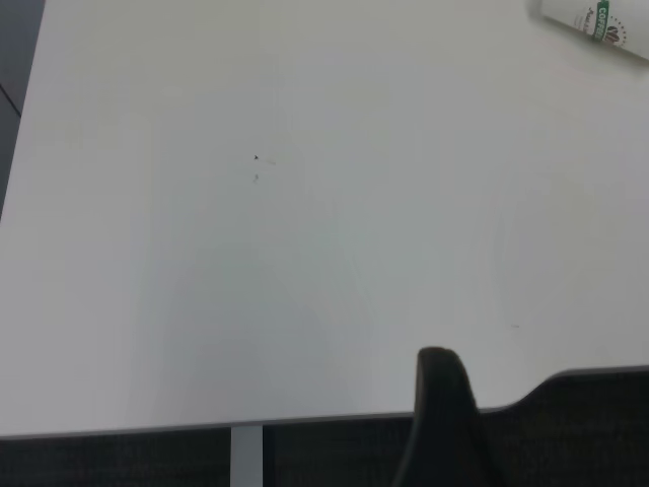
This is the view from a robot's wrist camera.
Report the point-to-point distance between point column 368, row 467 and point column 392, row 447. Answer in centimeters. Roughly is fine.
It comes to 6 centimeters.
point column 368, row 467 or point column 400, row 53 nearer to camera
Point column 400, row 53, I think.
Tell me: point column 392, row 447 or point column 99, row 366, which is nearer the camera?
Point column 99, row 366 sits closer.
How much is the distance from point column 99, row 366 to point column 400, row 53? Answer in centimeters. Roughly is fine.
~40 centimeters
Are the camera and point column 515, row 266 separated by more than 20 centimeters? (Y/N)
Y
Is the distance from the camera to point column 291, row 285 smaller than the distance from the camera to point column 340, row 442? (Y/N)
Y
